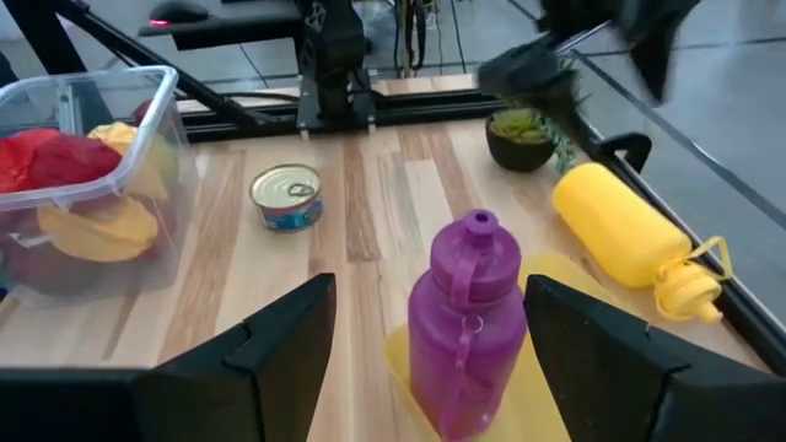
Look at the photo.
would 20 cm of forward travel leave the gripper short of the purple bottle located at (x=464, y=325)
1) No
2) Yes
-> 1
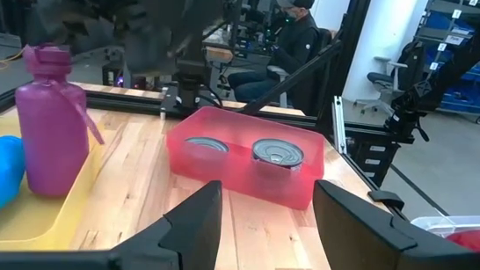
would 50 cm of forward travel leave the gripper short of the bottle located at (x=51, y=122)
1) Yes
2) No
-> 2
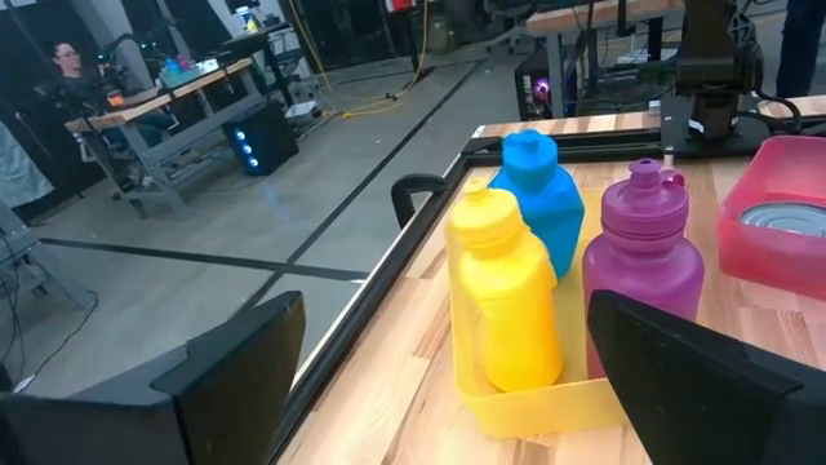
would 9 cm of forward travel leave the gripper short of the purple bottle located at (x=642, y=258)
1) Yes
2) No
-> 1
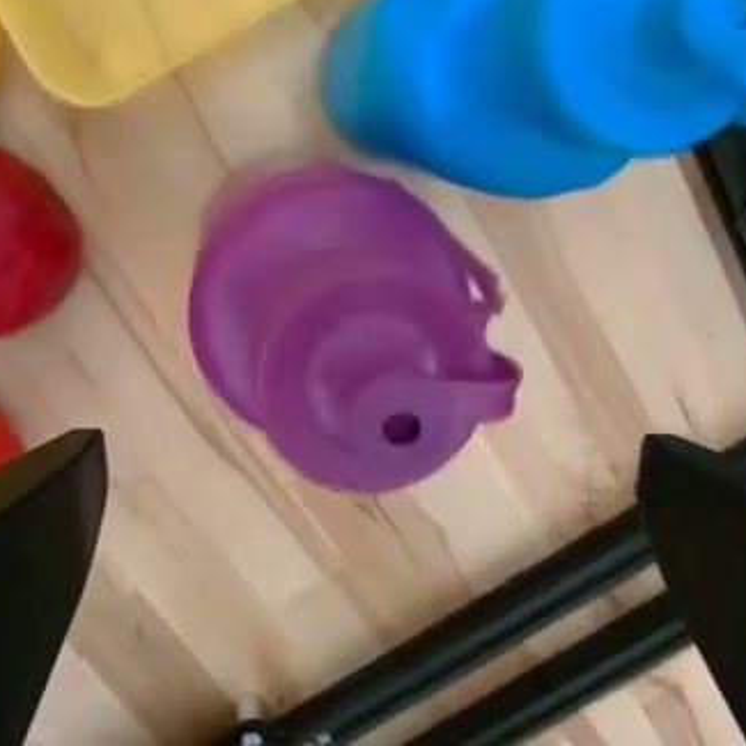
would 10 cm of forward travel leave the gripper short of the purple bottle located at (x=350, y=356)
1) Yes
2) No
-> 2
